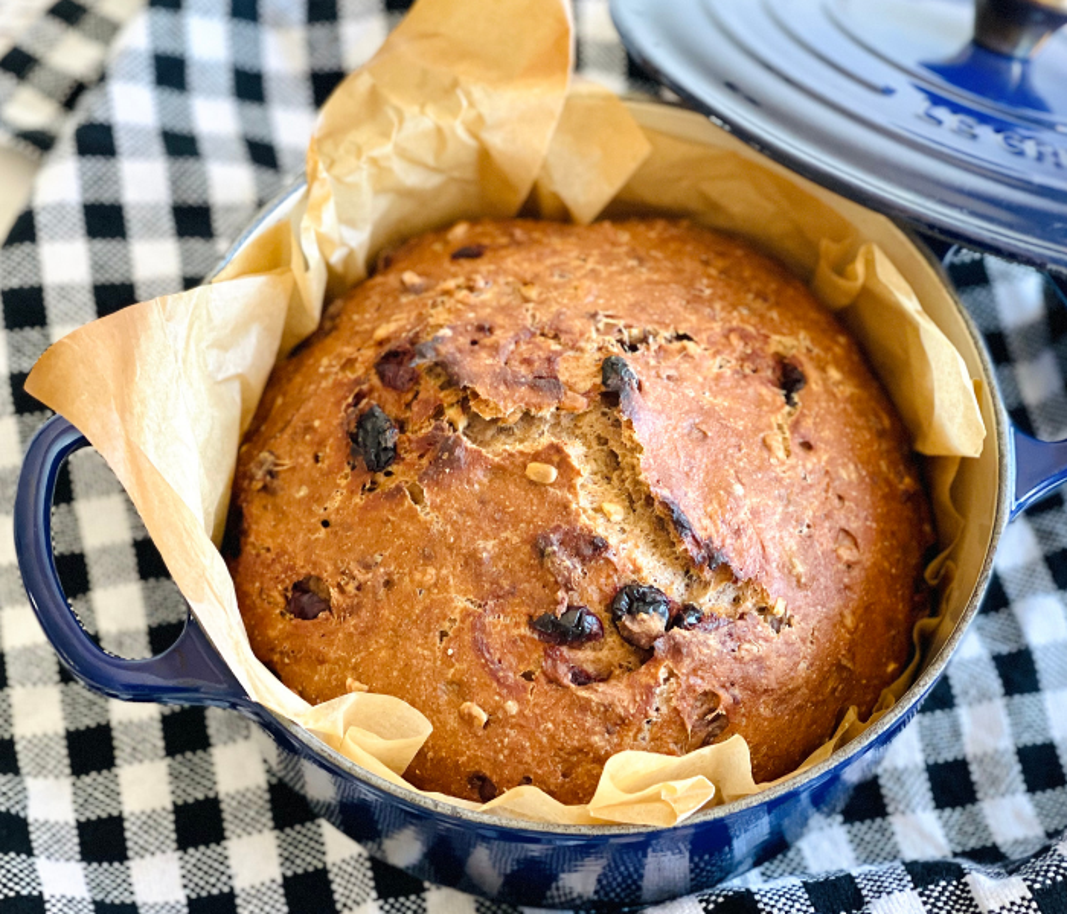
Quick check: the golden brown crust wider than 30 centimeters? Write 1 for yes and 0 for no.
0
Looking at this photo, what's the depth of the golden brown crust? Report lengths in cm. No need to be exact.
49 centimeters.
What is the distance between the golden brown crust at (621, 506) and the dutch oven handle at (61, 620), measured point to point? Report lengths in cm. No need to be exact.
16 centimeters.
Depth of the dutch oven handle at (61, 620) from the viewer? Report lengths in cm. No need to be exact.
47 centimeters.
